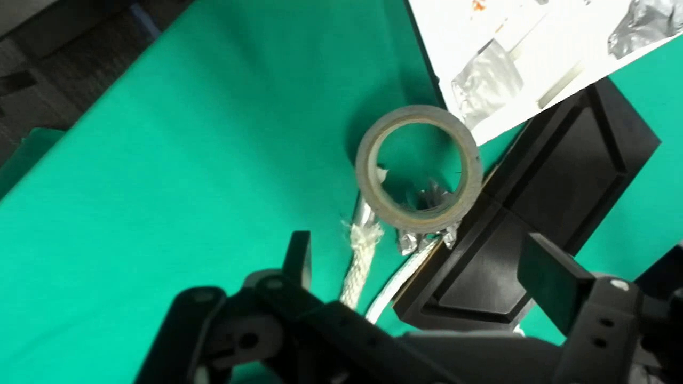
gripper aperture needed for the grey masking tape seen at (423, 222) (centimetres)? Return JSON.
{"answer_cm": 10.0}

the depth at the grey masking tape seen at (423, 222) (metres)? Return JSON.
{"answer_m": 0.322}

